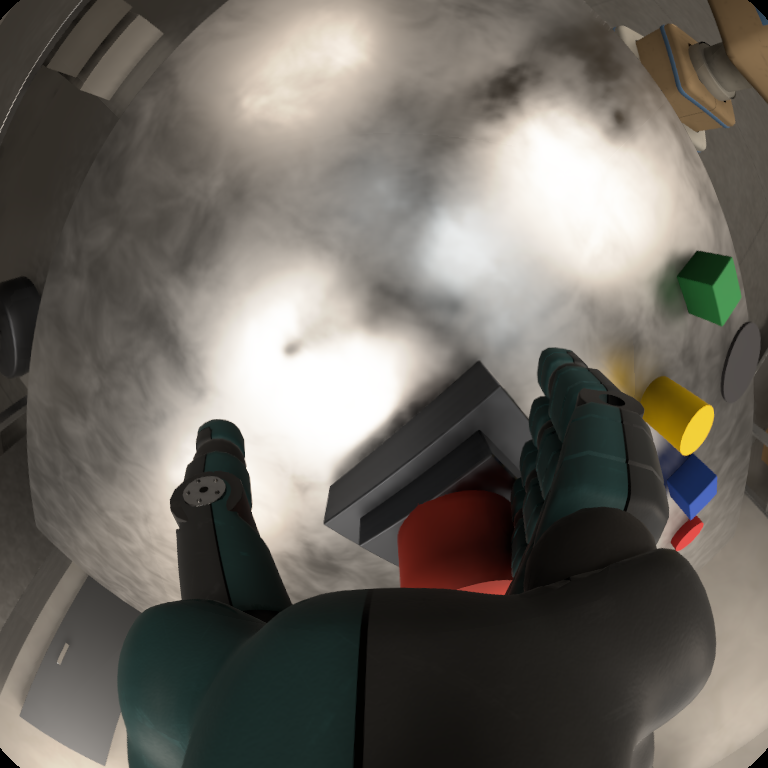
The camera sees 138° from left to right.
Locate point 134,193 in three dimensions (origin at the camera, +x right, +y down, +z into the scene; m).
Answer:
(-0.209, -0.159, 0.175)

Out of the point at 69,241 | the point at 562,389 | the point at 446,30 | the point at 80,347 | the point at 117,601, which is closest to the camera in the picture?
the point at 562,389

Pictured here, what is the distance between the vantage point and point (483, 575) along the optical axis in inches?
5.55

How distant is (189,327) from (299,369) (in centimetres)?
10.2

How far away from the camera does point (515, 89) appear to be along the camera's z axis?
5.99 inches

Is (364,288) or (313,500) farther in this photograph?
(313,500)

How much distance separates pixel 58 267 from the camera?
0.622 ft

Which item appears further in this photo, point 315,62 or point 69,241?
point 69,241

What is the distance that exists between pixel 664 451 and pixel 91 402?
27.52 inches

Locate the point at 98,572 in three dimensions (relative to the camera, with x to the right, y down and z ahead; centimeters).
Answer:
(-66.3, 43.8, 43.3)

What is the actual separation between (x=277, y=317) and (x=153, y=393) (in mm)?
154

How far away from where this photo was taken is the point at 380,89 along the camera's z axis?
157 mm

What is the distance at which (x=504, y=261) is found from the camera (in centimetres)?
21.1

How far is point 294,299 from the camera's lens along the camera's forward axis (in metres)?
0.22

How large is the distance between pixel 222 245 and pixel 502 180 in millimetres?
210

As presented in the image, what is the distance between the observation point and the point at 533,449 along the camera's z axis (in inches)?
6.50

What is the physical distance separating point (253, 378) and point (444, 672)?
0.25 metres

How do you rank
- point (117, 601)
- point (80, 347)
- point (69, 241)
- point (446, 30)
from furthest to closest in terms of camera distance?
point (117, 601), point (80, 347), point (69, 241), point (446, 30)

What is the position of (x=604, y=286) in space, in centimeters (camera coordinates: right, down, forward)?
(18.6, -8.2, 21.6)

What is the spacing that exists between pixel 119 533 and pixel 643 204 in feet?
2.58

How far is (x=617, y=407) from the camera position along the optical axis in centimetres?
7.8

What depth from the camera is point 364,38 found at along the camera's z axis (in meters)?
0.14
